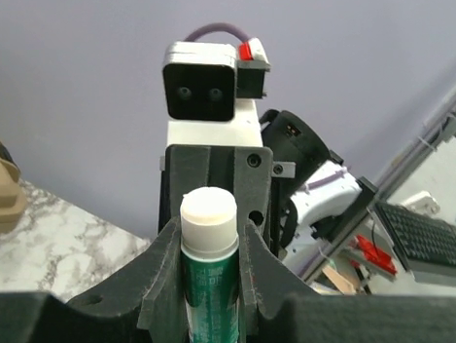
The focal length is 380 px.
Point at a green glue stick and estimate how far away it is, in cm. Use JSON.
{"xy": [209, 208], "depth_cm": 11.4}
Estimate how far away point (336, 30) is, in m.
0.692
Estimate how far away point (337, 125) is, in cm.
77.8
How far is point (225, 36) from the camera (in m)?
0.691
